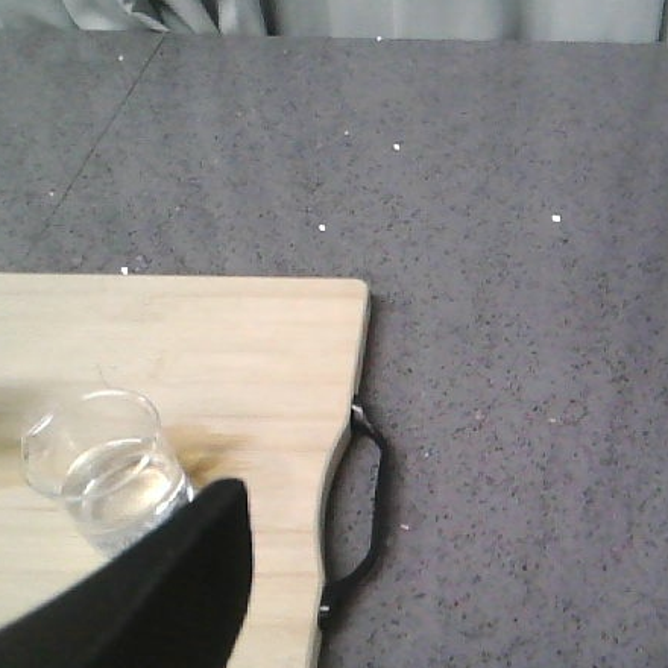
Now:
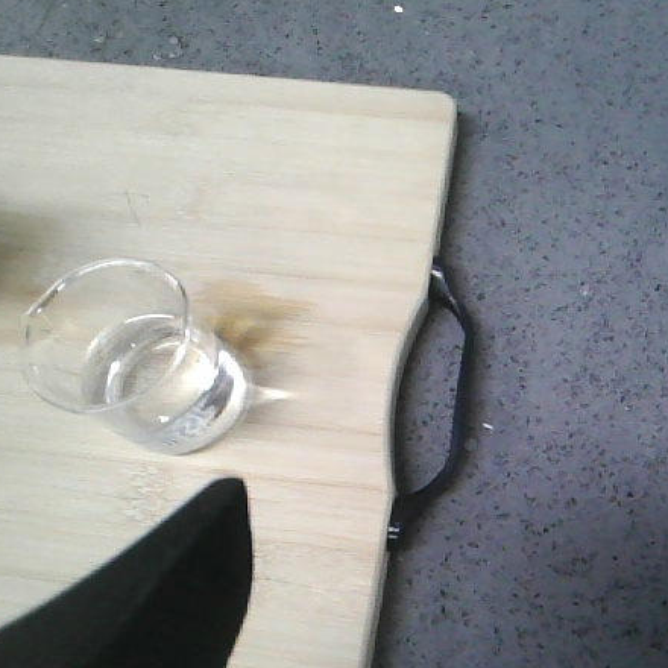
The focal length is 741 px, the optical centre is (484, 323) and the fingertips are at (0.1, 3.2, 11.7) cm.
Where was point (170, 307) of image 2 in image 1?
[142, 430]
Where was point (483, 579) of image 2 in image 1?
[404, 649]
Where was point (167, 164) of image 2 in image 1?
[133, 343]
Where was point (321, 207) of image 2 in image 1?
[260, 364]
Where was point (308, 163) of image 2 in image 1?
[250, 334]
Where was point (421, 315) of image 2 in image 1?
[344, 439]
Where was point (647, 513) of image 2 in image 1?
[539, 581]
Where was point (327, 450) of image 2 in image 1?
[266, 548]
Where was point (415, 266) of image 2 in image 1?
[338, 402]
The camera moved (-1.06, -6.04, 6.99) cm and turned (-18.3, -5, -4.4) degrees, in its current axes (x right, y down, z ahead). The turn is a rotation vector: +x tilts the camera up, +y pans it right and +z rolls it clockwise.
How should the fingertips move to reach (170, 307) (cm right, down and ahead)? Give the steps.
In image 1: (142, 430)
Lens distortion: small
With the camera's turn undone = (142, 430) rotated by (18.3, 5, 4.4) degrees = (217, 168)
Shift in y = 168 - 307 = -139 px
Pixels from centre = 168 - 323 = -155 px
Depth = (focal length * move down - pixels from centre * move ahead) / shift = (741 * (-6.04) - (-155) * 6.99) / (-139) = (-4475.64 - (-1083.45)) / (-139) = -3392.19 / (-139) = 24.4 cm
Right of the camera = (x - centre x) * depth / focal length = (170 - 484) * 24.4 / 741 = -10.3 cm
Down from the camera = (y - centre y) * depth / focal length = (307 - 323) * 24.4 / 741 = -0.5 cm
From the fingertips = (right, down, depth) - fingertips = (-10.3, -0.5, 24.4) - (0.1, 3.2, 11.7) = (-10.4, -3.7, 12.7) cm
Would closing now pinch that exact spot? no
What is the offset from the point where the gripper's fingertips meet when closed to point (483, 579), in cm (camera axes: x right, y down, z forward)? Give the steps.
In image 1: (404, 649)
Lens distortion: small
With the camera's turn undone = (404, 649) rotated by (18.3, 5, 4.4) degrees = (459, 389)
Shift in y = 389 - 579 = -190 px
Pixels from centre = 389 - 323 = 66 px
Depth = (focal length * move down - pixels from centre * move ahead) / shift = (741 * (-6.04) - 66 * 6.99) / (-190) = (-4475.64 - 461.34) / (-190) = -4936.98 / (-190) = 26.0 cm
Right of the camera = (x - centre x) * depth / focal length = (483 - 484) * 26.0 / 741 = 0.0 cm
Down from the camera = (y - centre y) * depth / focal length = (579 - 323) * 26.0 / 741 = 9.0 cm
From the fingertips = (right, down, depth) - fingertips = (0.0, 9.0, 26.0) - (0.1, 3.2, 11.7) = (-0.1, 5.8, 14.3) cm
Would closing now pinch that exact spot? no
